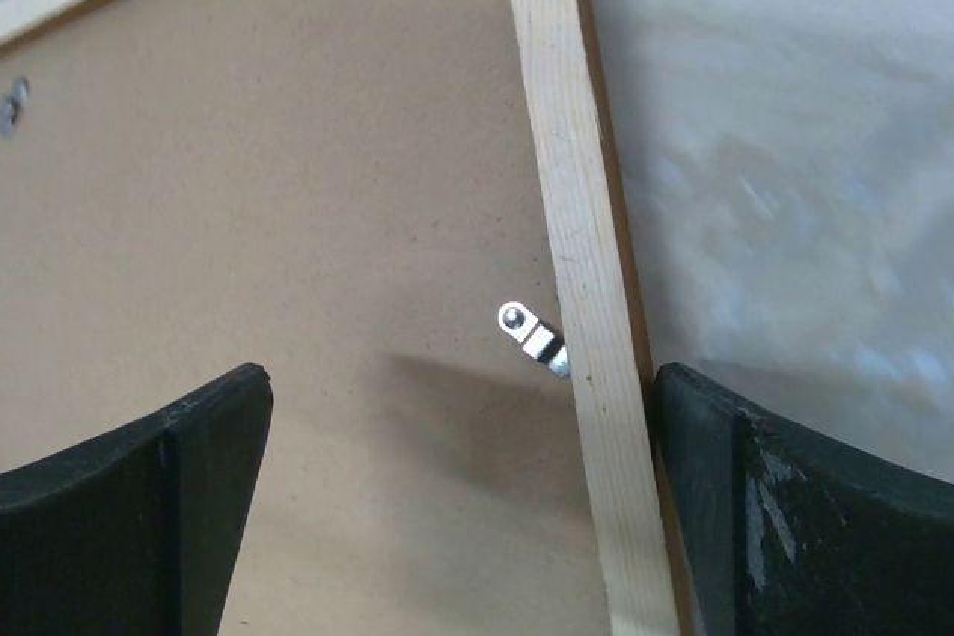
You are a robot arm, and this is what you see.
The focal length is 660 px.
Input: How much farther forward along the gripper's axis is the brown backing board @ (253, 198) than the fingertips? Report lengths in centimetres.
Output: 6.7 cm
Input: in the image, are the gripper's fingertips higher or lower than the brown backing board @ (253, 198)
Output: lower
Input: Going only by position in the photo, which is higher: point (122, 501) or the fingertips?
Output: the fingertips
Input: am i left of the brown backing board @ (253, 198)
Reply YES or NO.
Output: NO
